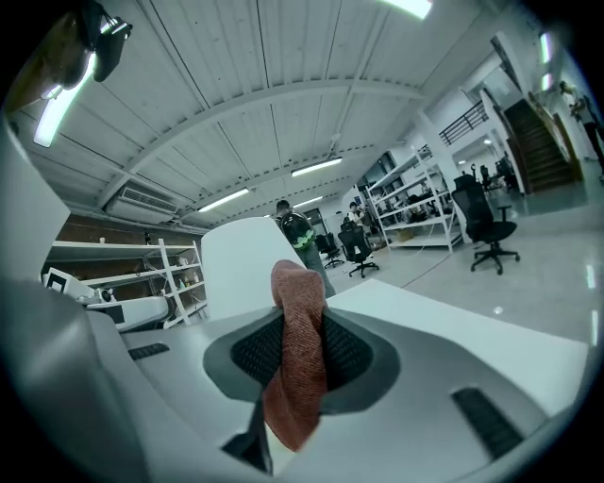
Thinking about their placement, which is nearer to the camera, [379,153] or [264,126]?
[264,126]

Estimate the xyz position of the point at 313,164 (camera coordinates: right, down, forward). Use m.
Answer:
(0.246, -1.540, 2.826)

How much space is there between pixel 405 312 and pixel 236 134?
103.20 inches

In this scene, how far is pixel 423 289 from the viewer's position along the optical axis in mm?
1451

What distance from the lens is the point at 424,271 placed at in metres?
1.81

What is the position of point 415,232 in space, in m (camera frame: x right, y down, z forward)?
(2.994, -0.124, 3.185)

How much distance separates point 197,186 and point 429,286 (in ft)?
14.18

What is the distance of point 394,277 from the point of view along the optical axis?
210.7 cm

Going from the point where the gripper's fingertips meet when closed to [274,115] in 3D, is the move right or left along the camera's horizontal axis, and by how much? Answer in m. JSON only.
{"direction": "left", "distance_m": 0.399}

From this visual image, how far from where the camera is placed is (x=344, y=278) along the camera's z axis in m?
3.02

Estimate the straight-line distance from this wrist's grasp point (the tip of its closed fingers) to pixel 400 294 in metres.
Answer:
0.52

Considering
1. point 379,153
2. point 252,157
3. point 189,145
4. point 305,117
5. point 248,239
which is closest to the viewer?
point 248,239

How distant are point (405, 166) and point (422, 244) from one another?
5.477 ft

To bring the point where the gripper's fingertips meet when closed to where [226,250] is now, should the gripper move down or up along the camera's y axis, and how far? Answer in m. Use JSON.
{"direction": "up", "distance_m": 0.033}

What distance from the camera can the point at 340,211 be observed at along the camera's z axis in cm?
533.4

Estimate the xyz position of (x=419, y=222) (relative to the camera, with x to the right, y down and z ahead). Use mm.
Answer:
(2437, -313, 2470)

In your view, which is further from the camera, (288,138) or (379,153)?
(379,153)

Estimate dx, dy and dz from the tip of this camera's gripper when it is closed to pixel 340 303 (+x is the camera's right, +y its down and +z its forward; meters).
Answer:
(0.173, 0.236, 0.474)

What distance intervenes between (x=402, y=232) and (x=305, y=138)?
3.13 metres

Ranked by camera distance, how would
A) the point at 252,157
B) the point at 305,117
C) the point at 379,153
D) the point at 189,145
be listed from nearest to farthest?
the point at 189,145 → the point at 305,117 → the point at 252,157 → the point at 379,153

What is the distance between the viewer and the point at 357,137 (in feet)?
9.12

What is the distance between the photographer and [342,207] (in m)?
5.37

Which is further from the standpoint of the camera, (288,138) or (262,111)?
(288,138)

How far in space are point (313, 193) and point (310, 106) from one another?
3.50 metres

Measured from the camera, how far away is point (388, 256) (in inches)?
128.31

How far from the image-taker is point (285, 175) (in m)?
3.26

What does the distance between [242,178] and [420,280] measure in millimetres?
3877
